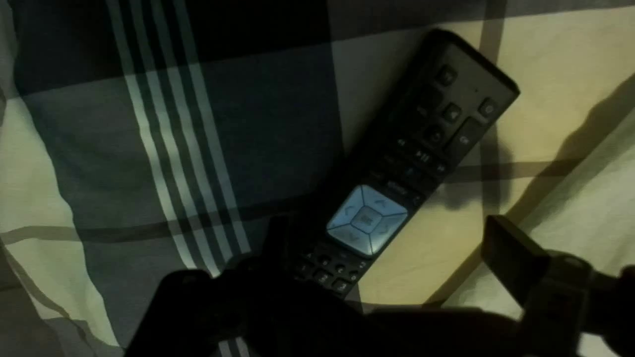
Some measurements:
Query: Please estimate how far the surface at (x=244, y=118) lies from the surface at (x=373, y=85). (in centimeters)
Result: Roughly 6.4 centimeters
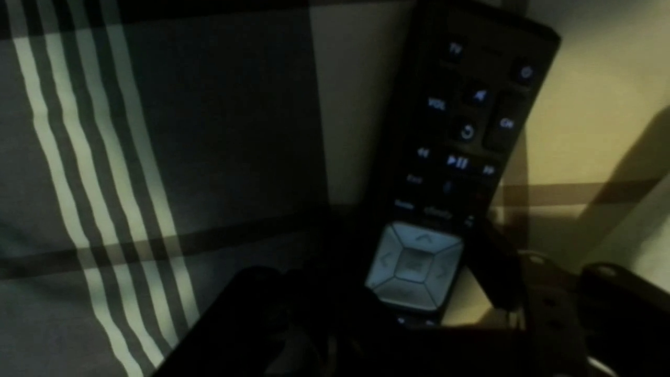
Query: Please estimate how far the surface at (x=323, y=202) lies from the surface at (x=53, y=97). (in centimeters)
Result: Roughly 9.9 centimeters
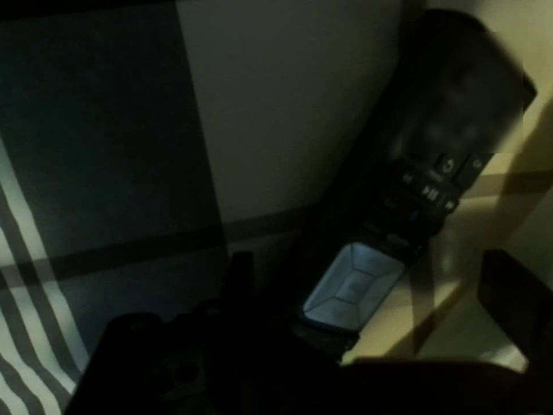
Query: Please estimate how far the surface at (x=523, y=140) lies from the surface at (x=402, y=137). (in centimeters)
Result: Roughly 5.9 centimeters
